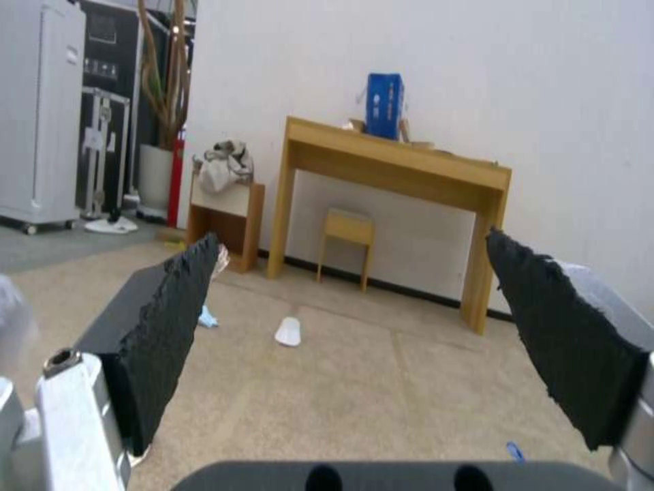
Camera-to-pixel (484, 125) range? (Unit: feet) Leave out the unit. 7.7
Give an estimate of the distance between pixel (125, 152) and pixel (396, 70). (Unit: feet) Leave out the unit. 7.1
Estimate depth: pixel (396, 70). (Unit: feet) Leave out the unit. 7.8
Along the viewing direction, how far away is pixel (387, 203)? (Unit: feet) Leave out the unit. 8.1
What's the camera's distance to pixel (343, 35)? (Unit: feet) Leave out the unit. 7.8
How far from the camera would you say pixel (87, 222) is? (Unit: feet) Leave out the unit. 7.5
Between pixel (387, 203) and pixel (87, 222), what's the distance? (Unit: feet) Leave out the unit. 7.0
Can you tell how far pixel (125, 152) is from the camera? (Unit: feet) Leave out the unit. 8.6
